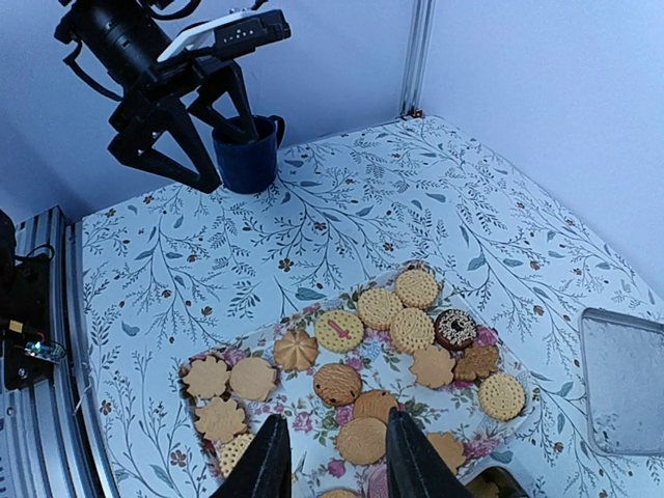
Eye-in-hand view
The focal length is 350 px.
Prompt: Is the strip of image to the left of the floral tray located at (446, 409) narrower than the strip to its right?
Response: No.

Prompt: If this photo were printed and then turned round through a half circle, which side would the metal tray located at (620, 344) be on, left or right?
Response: Left.

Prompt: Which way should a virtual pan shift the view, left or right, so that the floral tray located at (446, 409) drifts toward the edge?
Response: Left.

